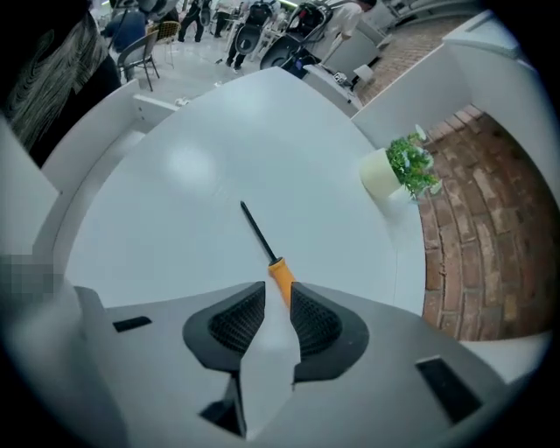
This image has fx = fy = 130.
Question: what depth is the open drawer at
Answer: I can't find the open drawer in this picture.

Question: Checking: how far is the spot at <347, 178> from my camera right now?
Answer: ~26.4 centimetres.

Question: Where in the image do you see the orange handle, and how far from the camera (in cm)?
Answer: <280, 274>, 13.3 centimetres

